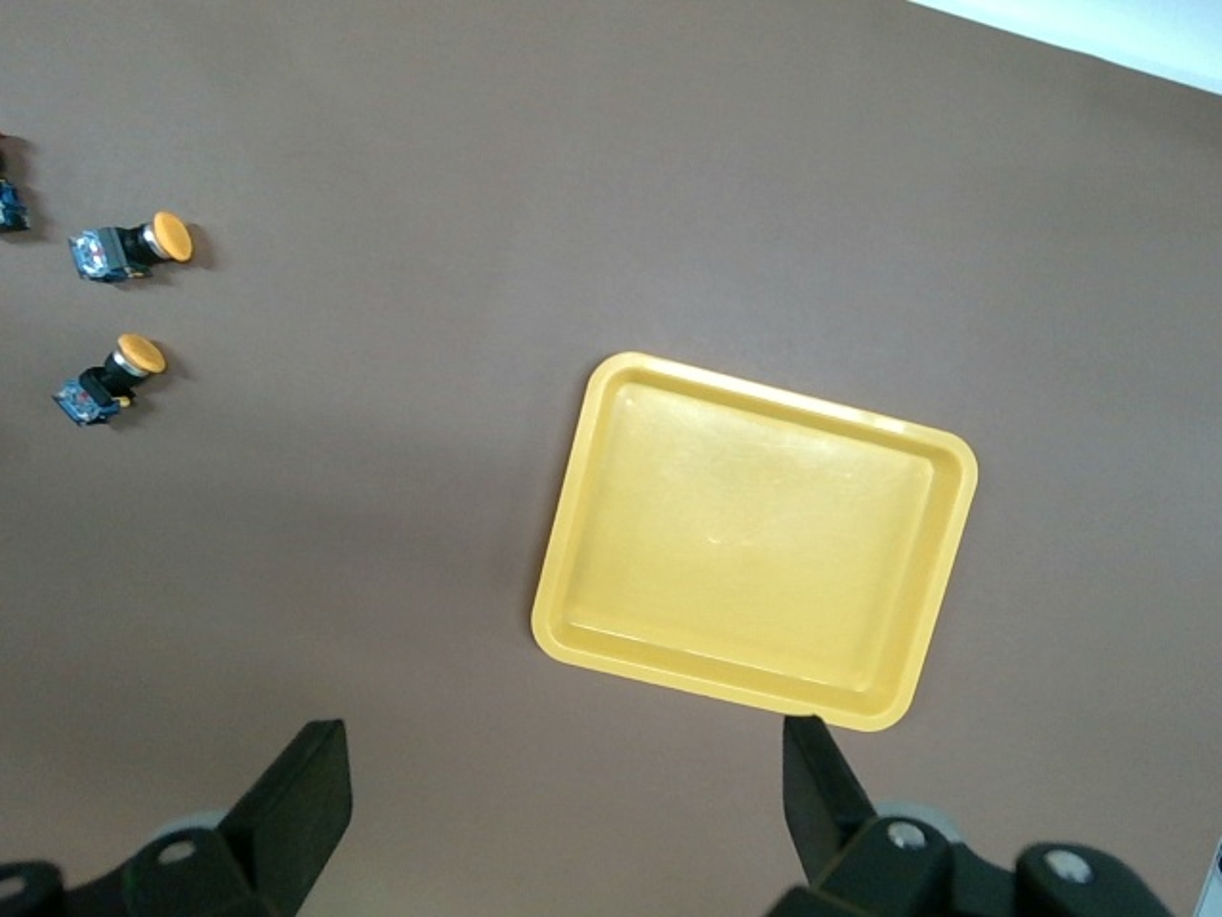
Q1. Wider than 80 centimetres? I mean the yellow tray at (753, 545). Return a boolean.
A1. False

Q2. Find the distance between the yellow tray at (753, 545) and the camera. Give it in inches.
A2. I'd estimate 25.1 inches.

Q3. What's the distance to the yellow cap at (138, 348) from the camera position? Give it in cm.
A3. Roughly 58.1 centimetres.

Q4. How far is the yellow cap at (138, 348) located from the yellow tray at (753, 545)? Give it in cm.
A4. Just about 52.6 centimetres.

